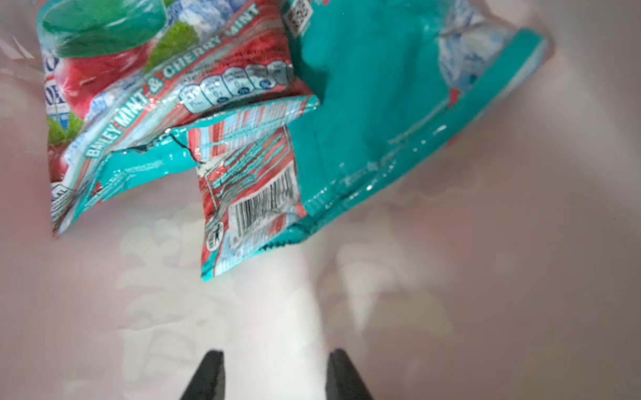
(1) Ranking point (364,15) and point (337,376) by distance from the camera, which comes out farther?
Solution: Point (364,15) is farther.
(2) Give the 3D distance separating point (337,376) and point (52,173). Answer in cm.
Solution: Close to 13.8 centimeters.
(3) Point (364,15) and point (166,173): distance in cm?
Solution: They're about 10.6 centimeters apart.
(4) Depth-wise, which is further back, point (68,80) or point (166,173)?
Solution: Point (166,173), it's more distant.
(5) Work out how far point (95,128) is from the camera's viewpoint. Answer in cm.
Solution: Depth: 12.8 centimeters.
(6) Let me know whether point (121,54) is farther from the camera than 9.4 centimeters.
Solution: Yes.
